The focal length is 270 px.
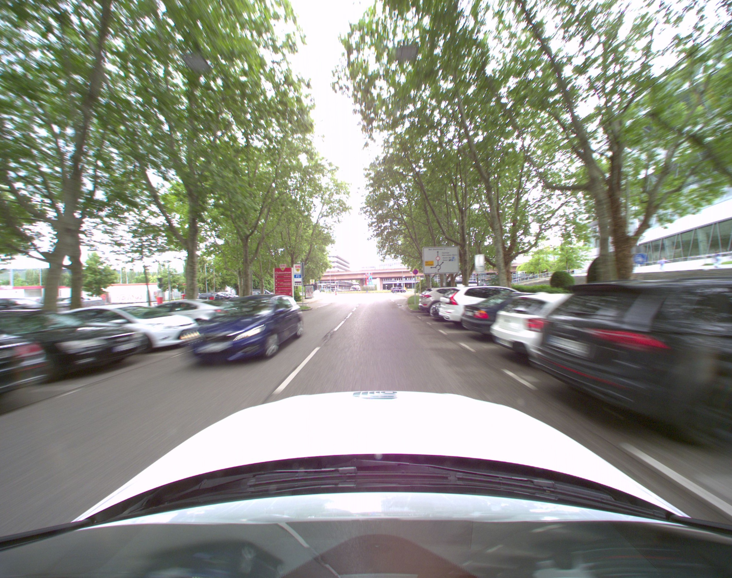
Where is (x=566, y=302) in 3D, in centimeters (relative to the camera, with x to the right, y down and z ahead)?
(263, 21, 369)

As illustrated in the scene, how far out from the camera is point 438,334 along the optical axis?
9.08 meters

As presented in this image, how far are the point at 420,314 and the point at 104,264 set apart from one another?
2519 centimetres

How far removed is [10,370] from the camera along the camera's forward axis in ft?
12.5

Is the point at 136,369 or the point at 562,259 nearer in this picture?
the point at 136,369

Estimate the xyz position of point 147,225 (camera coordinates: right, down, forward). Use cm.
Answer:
(-1659, -452, 2032)

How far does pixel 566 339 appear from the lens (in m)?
3.46

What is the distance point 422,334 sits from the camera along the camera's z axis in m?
9.18

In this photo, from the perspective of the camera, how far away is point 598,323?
3006mm

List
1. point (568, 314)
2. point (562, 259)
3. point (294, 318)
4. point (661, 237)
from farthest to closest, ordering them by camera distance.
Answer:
point (661, 237) > point (562, 259) > point (294, 318) > point (568, 314)

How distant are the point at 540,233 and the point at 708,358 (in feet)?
98.2

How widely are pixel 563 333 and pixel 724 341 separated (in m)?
1.28

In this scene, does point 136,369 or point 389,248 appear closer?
point 136,369

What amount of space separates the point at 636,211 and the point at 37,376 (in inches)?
1290

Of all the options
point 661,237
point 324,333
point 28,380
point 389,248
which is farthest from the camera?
point 661,237

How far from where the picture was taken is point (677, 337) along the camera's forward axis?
2647mm

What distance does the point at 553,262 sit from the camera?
70.1 m

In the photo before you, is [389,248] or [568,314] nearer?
[568,314]

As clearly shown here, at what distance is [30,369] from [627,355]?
7.76m

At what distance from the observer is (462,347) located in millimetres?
6969

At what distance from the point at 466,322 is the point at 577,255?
6032 cm

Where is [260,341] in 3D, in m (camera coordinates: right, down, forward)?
(-2.57, 1.25, 6.37)

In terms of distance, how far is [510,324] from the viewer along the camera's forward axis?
18.4 feet
